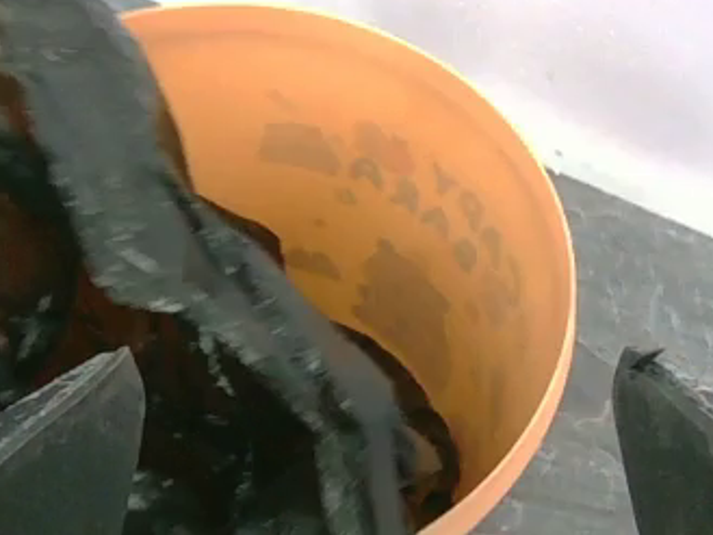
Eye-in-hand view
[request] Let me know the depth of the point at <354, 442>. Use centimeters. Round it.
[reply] Roughly 21 centimeters
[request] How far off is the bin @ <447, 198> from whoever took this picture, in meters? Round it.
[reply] Roughly 0.40 meters
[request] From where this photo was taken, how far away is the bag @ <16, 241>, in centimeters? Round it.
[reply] Roughly 32 centimeters
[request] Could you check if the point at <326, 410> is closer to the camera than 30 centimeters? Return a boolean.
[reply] True
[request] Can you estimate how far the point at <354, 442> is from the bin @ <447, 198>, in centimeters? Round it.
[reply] Roughly 20 centimeters
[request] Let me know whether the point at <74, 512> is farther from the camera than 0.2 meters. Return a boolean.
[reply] False
